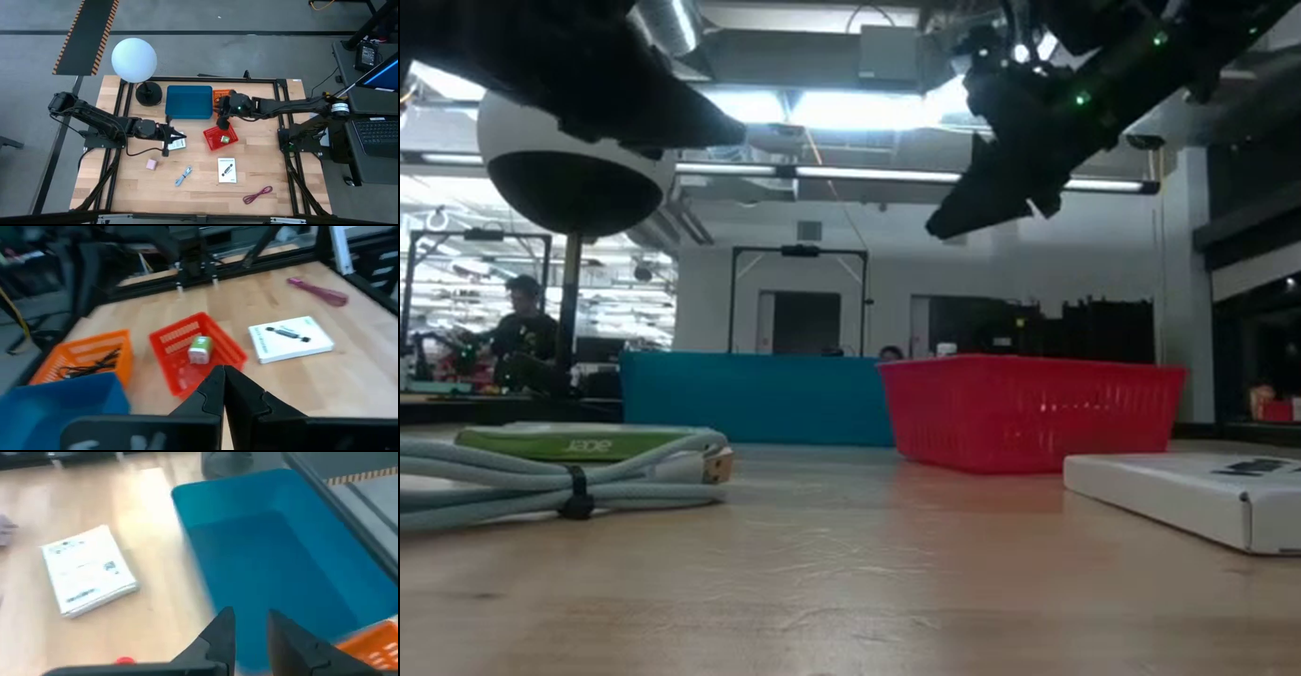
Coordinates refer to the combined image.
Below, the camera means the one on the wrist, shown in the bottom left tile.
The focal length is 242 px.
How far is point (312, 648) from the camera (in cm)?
7.2
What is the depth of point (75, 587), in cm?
28.3
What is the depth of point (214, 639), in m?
0.074
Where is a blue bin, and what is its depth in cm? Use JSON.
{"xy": [285, 556], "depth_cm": 34.9}
